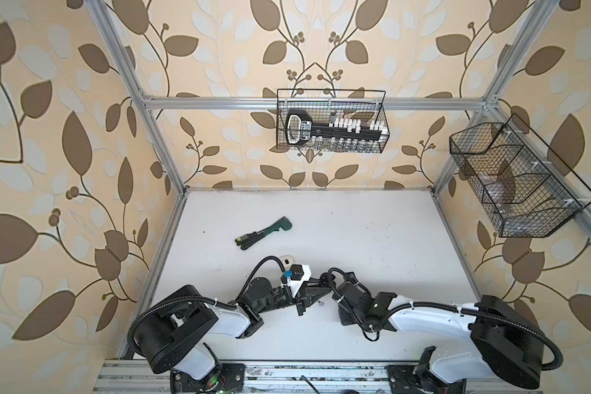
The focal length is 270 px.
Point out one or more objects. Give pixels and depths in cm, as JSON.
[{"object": "green black rivet tool", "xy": [284, 224], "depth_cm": 108.6}]
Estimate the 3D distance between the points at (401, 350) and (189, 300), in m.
0.65
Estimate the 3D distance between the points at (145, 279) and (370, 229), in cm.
88.5
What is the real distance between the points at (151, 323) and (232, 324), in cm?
17.5
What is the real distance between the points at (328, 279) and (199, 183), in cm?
82.4
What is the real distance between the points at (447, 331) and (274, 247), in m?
0.66
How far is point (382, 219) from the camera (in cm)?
111.2
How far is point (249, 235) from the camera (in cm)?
105.2
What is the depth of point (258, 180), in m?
1.22
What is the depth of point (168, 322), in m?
0.48
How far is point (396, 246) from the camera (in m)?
1.03
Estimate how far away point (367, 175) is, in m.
1.20
